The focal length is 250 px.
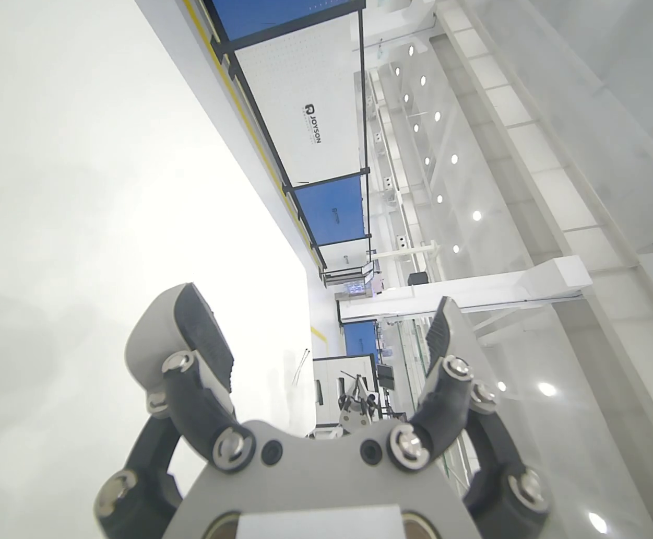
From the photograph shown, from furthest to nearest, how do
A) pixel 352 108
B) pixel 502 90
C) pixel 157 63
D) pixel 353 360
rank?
pixel 502 90
pixel 352 108
pixel 353 360
pixel 157 63

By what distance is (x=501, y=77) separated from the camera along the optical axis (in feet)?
13.592

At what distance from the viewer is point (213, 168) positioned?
40.4 cm

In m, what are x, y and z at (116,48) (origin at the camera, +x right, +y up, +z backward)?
(-0.219, 0.230, -0.248)

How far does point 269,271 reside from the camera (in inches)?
22.79

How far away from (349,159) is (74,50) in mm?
2467

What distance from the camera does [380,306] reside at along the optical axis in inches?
176.95

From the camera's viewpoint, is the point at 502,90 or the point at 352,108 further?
the point at 502,90

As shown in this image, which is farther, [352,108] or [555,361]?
[555,361]

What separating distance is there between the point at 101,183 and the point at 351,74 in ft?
7.039

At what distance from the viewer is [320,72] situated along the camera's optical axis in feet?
5.956

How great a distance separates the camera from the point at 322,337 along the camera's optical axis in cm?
337.3

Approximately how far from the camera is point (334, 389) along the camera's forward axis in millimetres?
1290

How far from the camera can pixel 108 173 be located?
217mm

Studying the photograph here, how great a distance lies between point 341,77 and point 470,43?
453.5 centimetres

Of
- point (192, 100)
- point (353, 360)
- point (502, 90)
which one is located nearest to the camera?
point (192, 100)

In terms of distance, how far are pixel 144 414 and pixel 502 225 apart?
5.242 metres

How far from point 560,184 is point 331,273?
360.8cm

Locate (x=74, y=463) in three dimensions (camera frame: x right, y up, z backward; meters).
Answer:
(-0.179, -0.136, -0.147)

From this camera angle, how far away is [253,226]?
53.4 cm

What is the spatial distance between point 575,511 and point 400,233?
5438 mm

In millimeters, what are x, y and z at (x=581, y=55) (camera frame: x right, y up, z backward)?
(3122, 2630, -2920)

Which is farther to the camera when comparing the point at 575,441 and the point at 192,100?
the point at 575,441
